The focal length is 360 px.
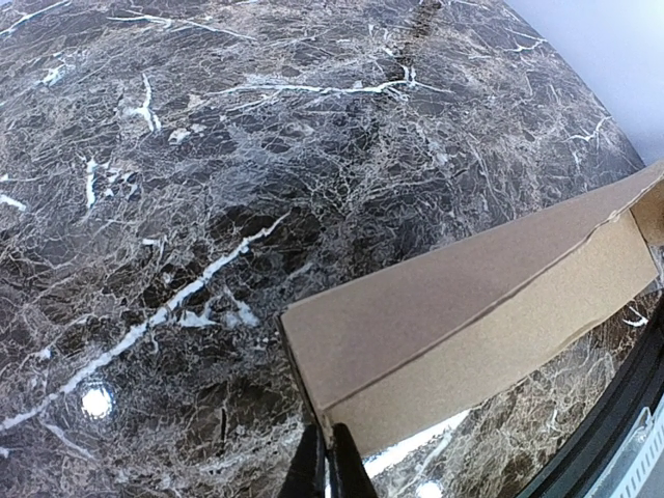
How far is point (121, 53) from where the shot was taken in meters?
0.251

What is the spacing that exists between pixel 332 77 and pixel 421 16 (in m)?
0.207

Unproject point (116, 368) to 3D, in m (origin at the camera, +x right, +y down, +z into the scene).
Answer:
(-0.113, 0.065, 0.165)

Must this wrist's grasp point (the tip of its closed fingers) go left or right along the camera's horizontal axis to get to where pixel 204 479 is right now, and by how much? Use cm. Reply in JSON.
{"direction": "left", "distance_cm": 6.4}

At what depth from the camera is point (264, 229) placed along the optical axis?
0.215 metres

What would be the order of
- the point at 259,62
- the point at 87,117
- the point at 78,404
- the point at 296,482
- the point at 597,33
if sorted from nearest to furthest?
the point at 296,482 < the point at 78,404 < the point at 87,117 < the point at 259,62 < the point at 597,33

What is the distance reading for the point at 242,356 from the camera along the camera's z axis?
0.183 m

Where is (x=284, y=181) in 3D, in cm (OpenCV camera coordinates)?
(-2.5, -4.6, 23.1)

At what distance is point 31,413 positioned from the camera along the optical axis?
0.461ft

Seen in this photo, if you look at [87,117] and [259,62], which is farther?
[259,62]

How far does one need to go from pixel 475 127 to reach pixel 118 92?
12.32 inches

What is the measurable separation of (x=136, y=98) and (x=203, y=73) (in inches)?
2.32

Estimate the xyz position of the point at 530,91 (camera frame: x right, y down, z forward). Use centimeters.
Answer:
(25.6, -19.6, 35.9)

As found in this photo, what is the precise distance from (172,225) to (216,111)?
97 mm

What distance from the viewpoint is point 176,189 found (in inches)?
8.38

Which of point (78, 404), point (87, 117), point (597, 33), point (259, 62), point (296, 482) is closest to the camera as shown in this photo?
point (296, 482)

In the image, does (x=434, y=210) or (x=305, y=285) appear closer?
(x=305, y=285)

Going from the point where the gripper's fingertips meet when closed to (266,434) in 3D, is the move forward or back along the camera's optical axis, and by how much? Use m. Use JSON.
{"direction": "forward", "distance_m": 0.077}

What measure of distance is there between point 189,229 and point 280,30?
22.4 cm

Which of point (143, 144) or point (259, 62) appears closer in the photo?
point (143, 144)

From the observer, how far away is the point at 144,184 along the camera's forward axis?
0.687 ft

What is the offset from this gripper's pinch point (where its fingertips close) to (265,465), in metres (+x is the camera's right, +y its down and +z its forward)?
(-0.033, 0.059, 0.070)

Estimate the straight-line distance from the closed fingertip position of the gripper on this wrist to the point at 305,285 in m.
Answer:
0.120

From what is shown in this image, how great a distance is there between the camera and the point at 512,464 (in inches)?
7.29

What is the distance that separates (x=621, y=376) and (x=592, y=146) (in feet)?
0.935

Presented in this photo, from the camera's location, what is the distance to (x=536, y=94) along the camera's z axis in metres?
0.360

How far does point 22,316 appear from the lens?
0.159 metres
